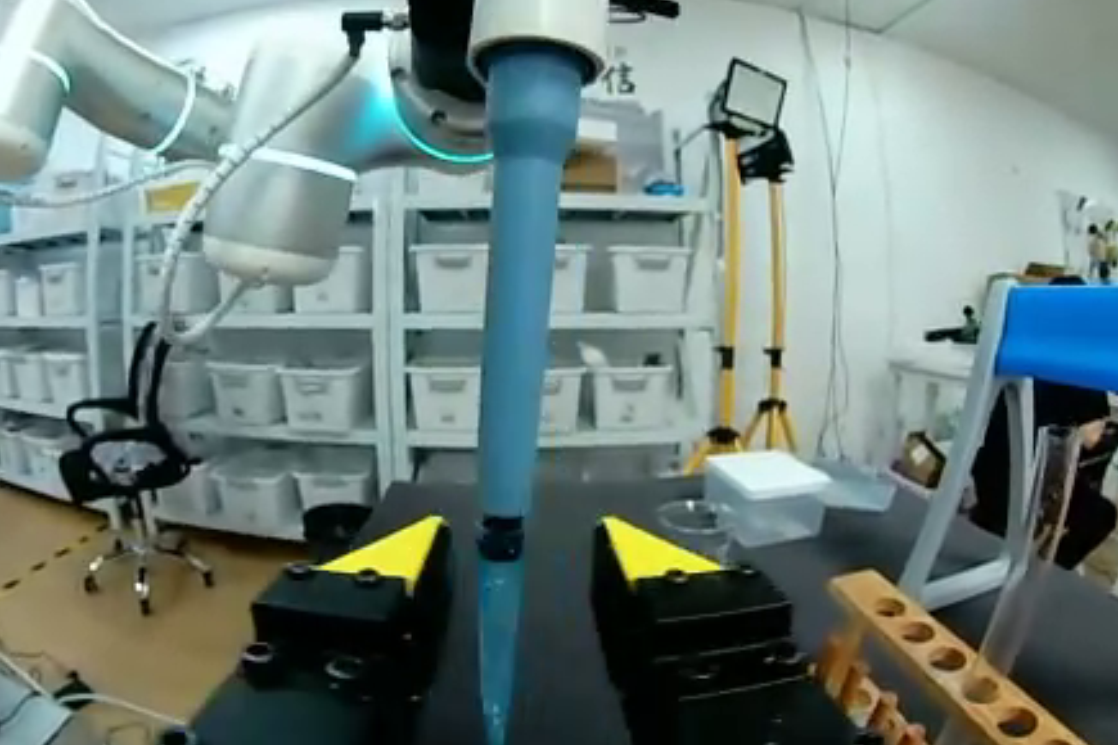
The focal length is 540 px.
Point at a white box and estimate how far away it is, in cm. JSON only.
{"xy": [648, 273], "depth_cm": 185.1}
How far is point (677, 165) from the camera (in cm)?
230.8
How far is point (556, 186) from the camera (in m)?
0.089
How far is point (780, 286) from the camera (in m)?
1.928
